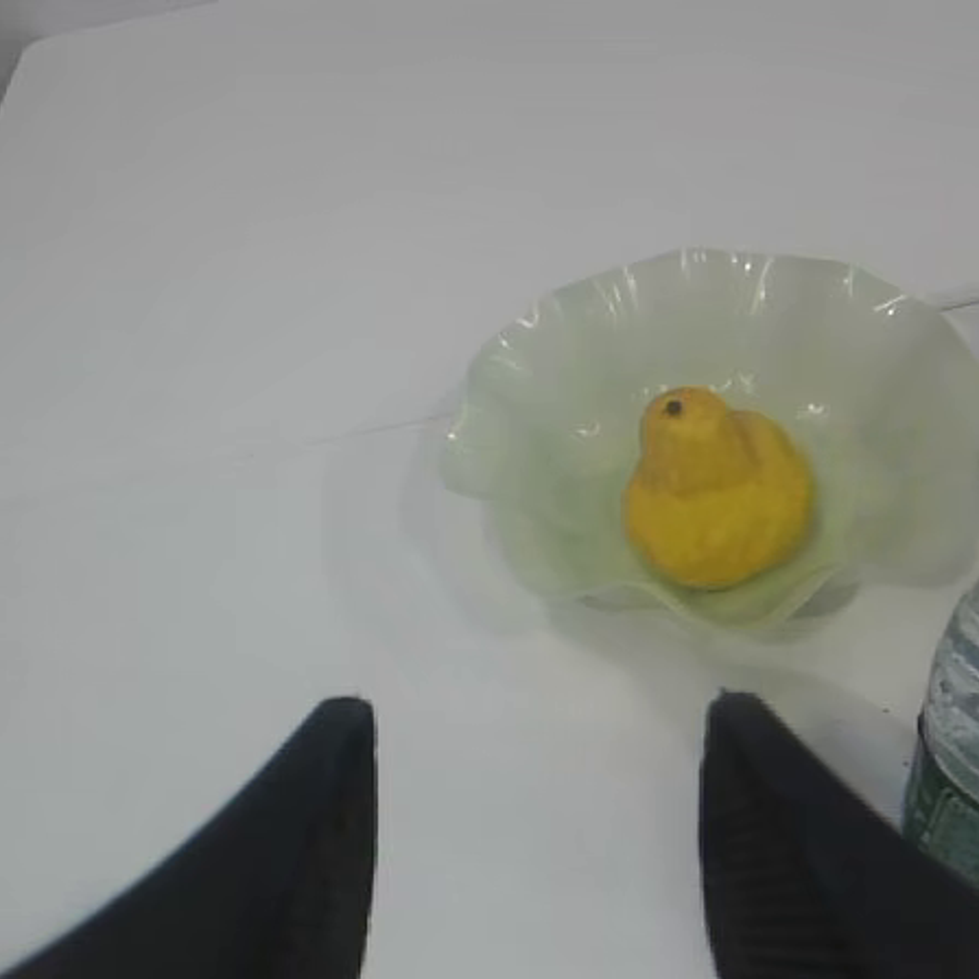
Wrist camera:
Input: Teleop here, how wide is the pear so I can set the jaws?
Output: About 6.9 cm
